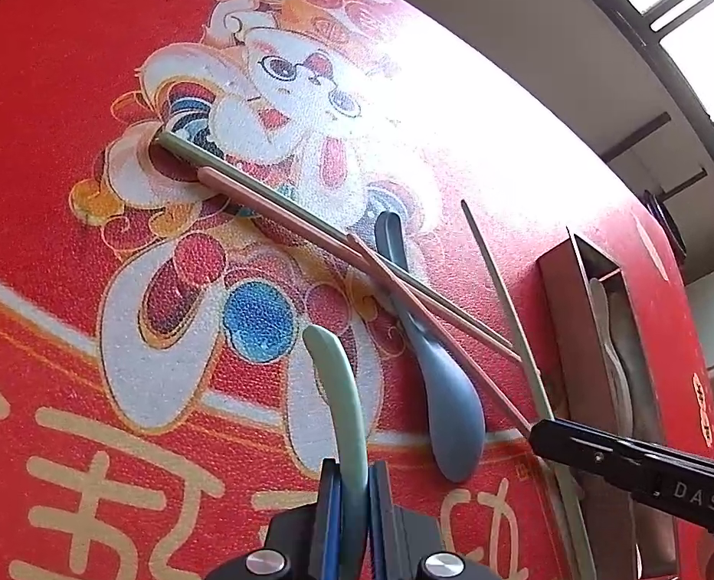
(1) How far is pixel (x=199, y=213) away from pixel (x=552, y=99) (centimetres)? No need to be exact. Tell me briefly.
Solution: Between pixel (x=199, y=213) and pixel (x=552, y=99), the distance is 145 cm.
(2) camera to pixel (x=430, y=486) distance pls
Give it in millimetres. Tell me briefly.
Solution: Measured from the camera, pixel (x=430, y=486) is 211 mm away.
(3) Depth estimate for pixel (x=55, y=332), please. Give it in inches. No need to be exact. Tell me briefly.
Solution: Pixel (x=55, y=332) is at a depth of 6 in.
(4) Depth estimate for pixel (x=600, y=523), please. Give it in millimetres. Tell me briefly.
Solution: From the lens, pixel (x=600, y=523) is about 250 mm away.
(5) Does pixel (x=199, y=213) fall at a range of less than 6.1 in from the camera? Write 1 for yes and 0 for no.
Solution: 0
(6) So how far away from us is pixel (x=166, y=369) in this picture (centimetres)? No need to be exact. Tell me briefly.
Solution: The distance from the camera to pixel (x=166, y=369) is 17 cm.
